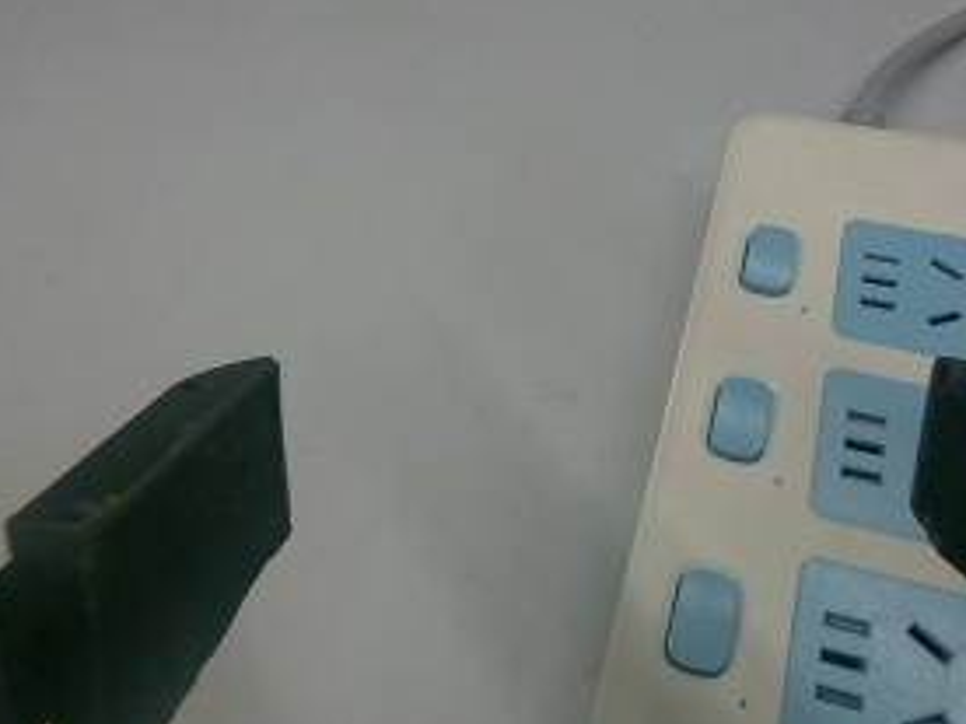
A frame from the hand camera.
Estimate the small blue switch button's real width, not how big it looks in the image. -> Approximately 0.4 inches.
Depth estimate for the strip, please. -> Roughly 6.0 inches.
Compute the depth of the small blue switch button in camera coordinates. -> Maybe 6.2 inches.
